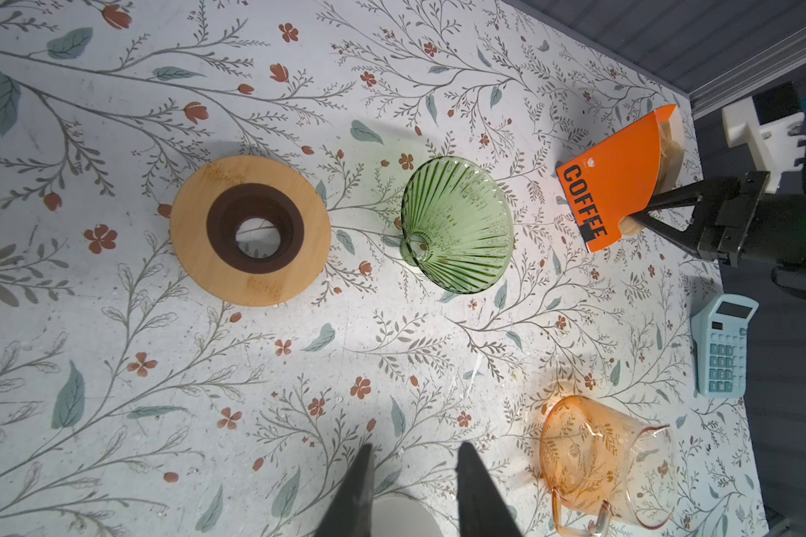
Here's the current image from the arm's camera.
[request] Along the approach direction, how far must the gripper still advance to reach the pitcher at [607, 456]?
a. 27.5 centimeters
b. 13.1 centimeters
[reply] b. 13.1 centimeters
[request] In gripper coordinates, how is the orange filter pack offset from the fingertips?
a. left 22.7 centimeters; up 2.2 centimeters; forward 30.7 centimeters
b. right 22.7 centimeters; down 2.2 centimeters; forward 30.7 centimeters
c. right 22.7 centimeters; up 2.2 centimeters; forward 30.7 centimeters
d. left 22.7 centimeters; down 2.2 centimeters; forward 30.7 centimeters
[reply] c. right 22.7 centimeters; up 2.2 centimeters; forward 30.7 centimeters
[request] Where does the pitcher at [607, 456] sit, left or right, with respect to the gripper?
a. right
b. left
[reply] a. right
